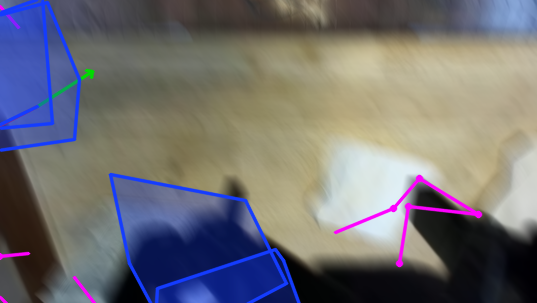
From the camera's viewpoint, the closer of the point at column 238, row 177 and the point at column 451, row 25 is the point at column 238, row 177.
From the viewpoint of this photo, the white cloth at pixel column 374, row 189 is 0.447 m away.
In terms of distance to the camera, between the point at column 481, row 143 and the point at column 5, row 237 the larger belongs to the point at column 5, row 237.
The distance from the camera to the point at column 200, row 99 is 0.387 m.
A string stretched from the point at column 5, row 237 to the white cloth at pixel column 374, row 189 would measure 1.569 m.
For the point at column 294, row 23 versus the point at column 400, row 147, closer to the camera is the point at column 400, row 147.
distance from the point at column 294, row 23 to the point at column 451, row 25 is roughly 0.592 m
